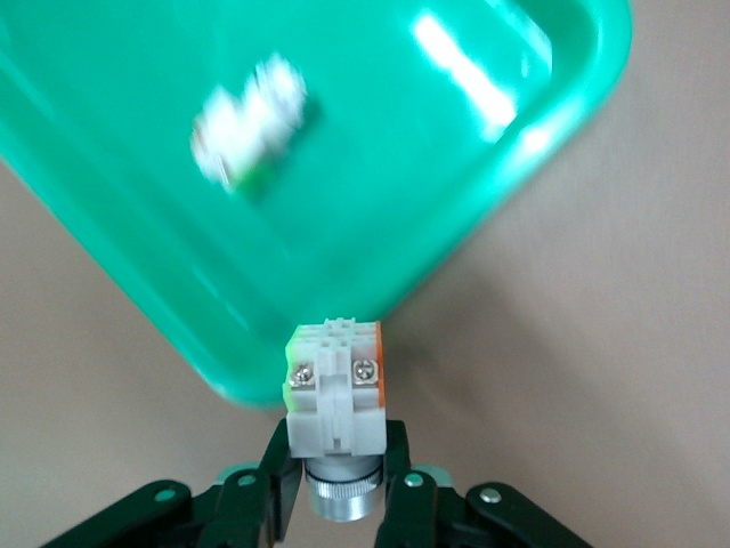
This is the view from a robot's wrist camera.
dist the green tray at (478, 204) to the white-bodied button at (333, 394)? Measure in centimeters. 11 cm
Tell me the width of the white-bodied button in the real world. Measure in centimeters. 3 cm
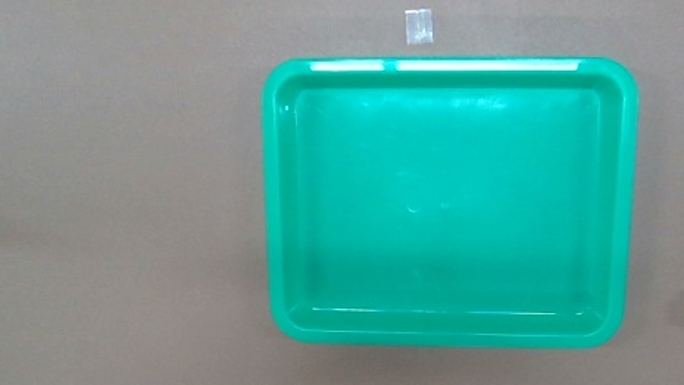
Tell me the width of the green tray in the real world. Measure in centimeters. 33 cm
